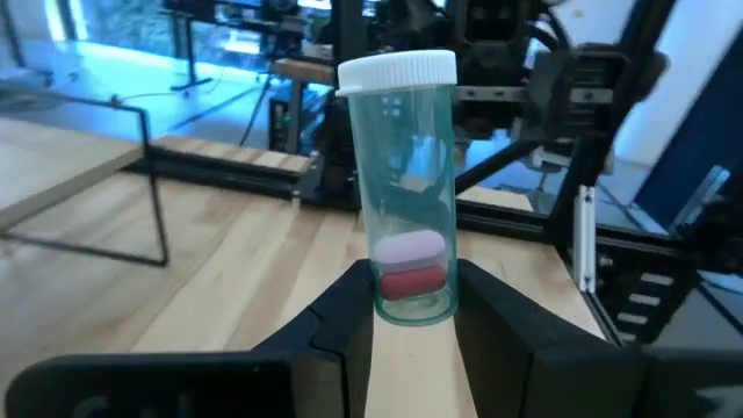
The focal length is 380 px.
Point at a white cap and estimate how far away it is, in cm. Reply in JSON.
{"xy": [398, 70], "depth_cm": 8.0}
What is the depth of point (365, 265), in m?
0.102
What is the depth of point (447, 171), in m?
0.091
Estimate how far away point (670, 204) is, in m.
2.689
